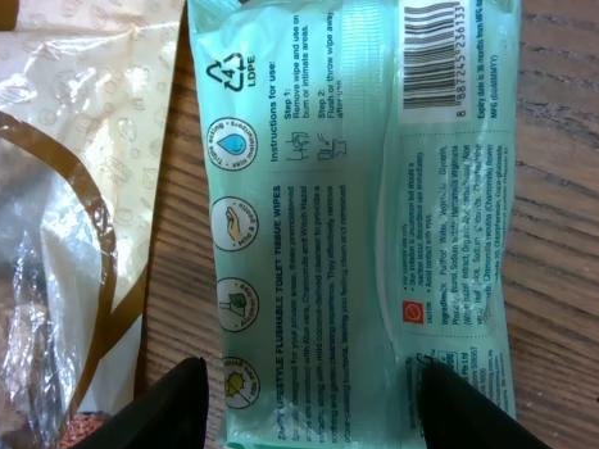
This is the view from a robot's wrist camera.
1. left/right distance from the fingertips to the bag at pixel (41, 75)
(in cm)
7.1 centimetres to the left to line up with the bag at pixel (41, 75).
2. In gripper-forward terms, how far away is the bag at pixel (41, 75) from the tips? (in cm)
3.9 centimetres or so.
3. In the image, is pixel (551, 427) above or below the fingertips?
Pixel (551, 427) appears below the fingertips in the image.
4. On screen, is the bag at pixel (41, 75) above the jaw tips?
Yes.
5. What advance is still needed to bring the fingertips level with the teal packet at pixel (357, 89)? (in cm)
About 2.7 centimetres, forward only.
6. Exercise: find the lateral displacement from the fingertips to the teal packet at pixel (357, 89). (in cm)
Looks like 0.9 centimetres to the right.
